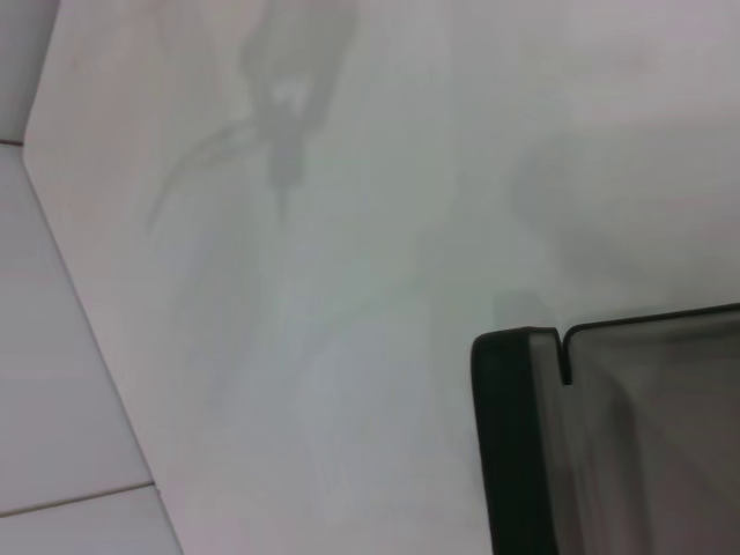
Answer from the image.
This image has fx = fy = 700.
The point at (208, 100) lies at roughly 42cm from the camera.
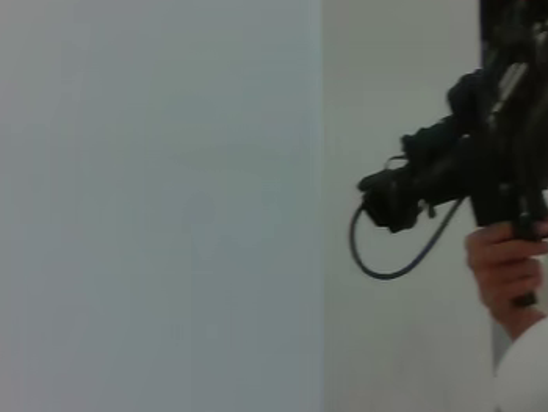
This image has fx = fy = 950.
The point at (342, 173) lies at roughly 177cm from the camera.
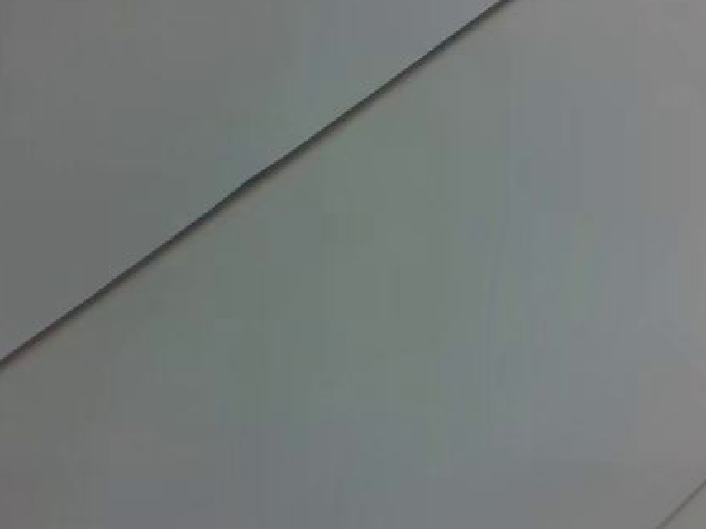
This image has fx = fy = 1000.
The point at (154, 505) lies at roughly 47cm from the camera.
